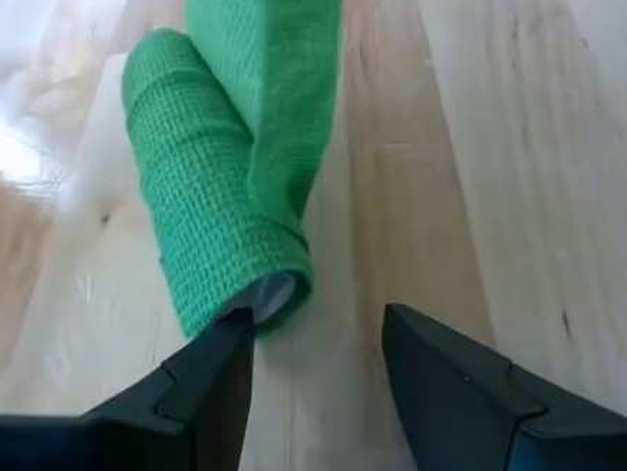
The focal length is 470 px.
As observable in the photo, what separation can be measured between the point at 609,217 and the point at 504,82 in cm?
5.3

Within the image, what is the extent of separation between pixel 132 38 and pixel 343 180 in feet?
0.436

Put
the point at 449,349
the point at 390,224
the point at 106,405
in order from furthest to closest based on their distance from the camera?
1. the point at 390,224
2. the point at 449,349
3. the point at 106,405

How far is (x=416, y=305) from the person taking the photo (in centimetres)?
11.6

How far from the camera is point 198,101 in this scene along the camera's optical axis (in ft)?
0.393

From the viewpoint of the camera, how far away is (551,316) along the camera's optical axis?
0.109 metres

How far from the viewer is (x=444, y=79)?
0.501ft

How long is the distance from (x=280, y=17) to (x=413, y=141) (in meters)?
0.060

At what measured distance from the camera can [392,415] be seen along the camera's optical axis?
104 mm

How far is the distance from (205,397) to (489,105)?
0.401ft

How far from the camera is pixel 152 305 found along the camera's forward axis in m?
0.130

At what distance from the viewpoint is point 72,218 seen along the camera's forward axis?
0.504 ft

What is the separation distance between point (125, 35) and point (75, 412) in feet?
0.548

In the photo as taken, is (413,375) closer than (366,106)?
Yes

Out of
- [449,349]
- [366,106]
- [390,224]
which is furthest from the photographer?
[366,106]

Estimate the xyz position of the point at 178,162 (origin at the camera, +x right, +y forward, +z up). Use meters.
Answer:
(-0.033, 0.112, 0.018)

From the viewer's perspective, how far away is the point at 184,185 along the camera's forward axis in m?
0.109

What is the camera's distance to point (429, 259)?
122 millimetres

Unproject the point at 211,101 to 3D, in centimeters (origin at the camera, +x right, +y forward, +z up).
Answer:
(-2.7, 12.0, 3.5)

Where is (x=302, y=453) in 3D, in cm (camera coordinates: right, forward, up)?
(-0.3, 10.3, -4.9)

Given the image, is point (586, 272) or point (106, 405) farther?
point (586, 272)

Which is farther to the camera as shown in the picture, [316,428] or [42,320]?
[42,320]

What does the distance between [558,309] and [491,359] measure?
4.2 cm
